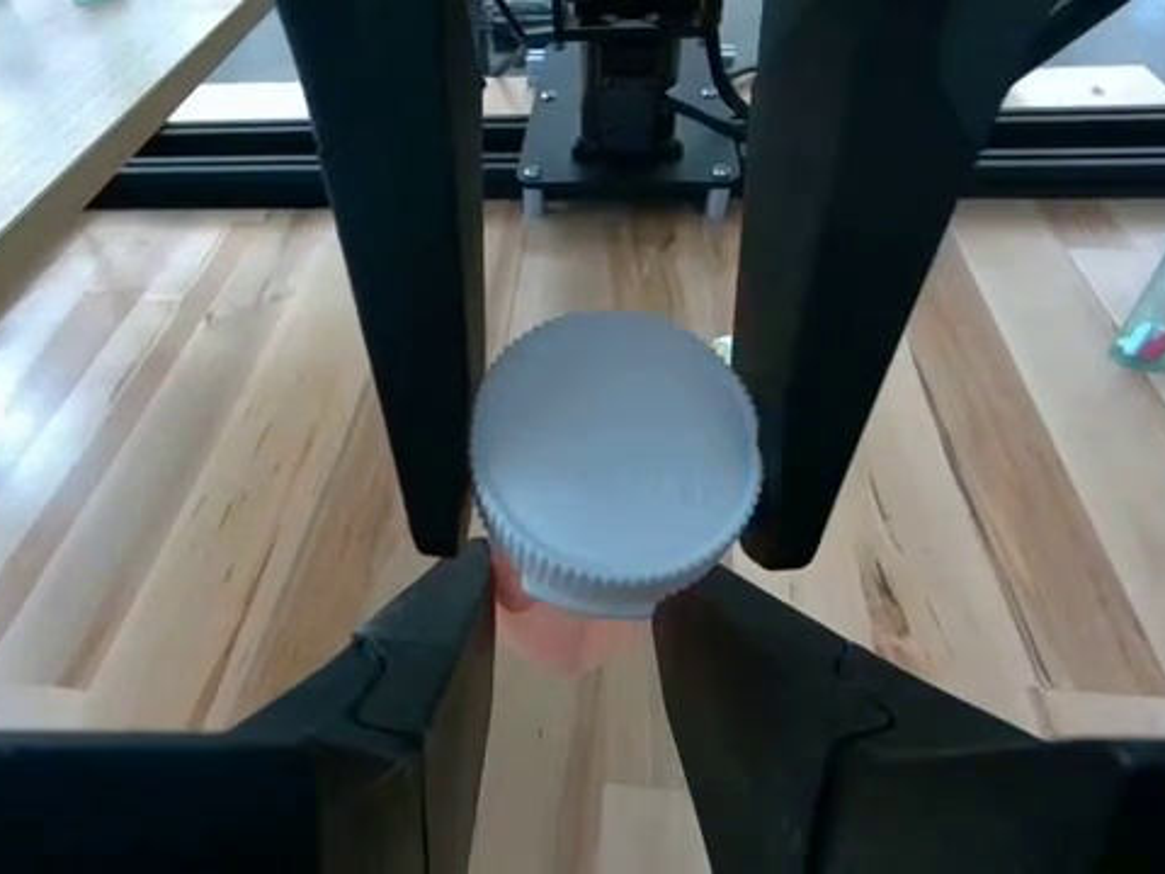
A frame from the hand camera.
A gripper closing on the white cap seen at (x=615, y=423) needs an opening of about 1 inch.
